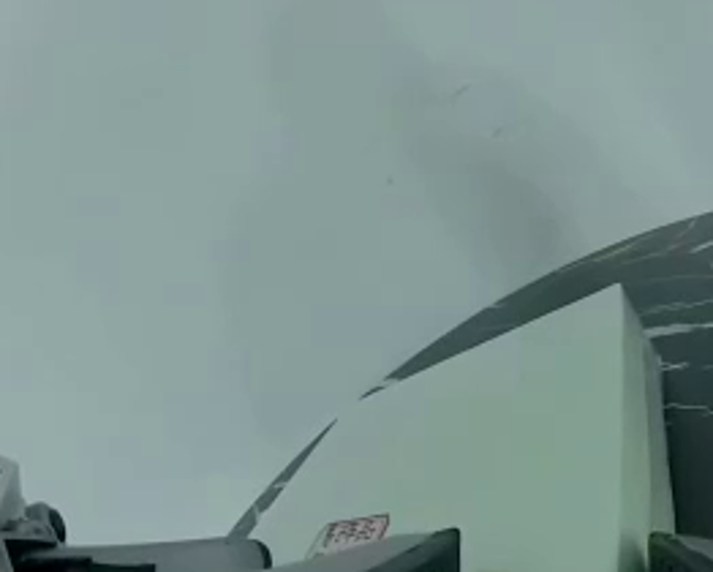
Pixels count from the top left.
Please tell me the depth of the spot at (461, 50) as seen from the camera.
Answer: The spot at (461, 50) sits about 54.6 centimeters away.
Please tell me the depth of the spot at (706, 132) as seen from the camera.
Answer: The spot at (706, 132) sits about 48.0 centimeters away.
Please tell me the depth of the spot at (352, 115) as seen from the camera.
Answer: The spot at (352, 115) sits about 58.4 centimeters away.
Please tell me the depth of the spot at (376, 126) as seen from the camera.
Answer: The spot at (376, 126) sits about 58.0 centimeters away.
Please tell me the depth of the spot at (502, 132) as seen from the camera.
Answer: The spot at (502, 132) sits about 54.8 centimeters away.
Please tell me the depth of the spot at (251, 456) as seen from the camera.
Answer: The spot at (251, 456) sits about 66.3 centimeters away.
